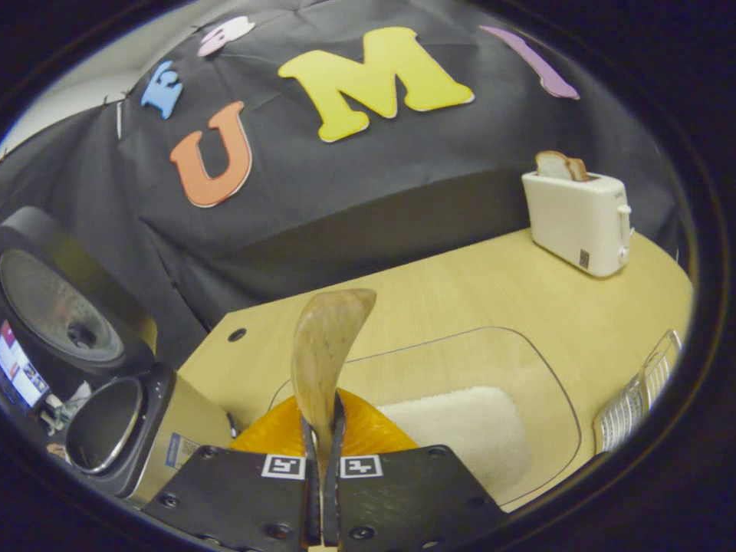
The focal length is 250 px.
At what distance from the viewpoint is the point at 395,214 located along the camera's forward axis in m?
0.548

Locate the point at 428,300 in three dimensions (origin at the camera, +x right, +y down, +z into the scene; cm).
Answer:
(10.7, 4.5, 43.2)

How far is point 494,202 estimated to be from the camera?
49.4 cm

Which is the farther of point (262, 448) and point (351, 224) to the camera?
point (351, 224)

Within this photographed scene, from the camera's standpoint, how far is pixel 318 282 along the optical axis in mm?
685

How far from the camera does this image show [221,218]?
60.6 cm

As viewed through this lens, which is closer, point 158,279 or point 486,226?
point 486,226

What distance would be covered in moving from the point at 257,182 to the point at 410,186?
0.367 m

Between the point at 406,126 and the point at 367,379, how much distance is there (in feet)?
1.723

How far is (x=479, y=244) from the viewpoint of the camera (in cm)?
55.9

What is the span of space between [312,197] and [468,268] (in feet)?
1.252

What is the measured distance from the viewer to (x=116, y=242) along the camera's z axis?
55.0 centimetres

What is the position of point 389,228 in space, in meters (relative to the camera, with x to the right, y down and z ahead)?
(0.051, -0.124, 0.573)

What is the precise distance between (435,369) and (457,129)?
491 mm

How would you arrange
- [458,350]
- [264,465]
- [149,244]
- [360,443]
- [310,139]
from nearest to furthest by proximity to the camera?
[264,465]
[360,443]
[458,350]
[310,139]
[149,244]

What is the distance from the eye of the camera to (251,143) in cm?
50.3

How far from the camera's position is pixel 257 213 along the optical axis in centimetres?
58.6
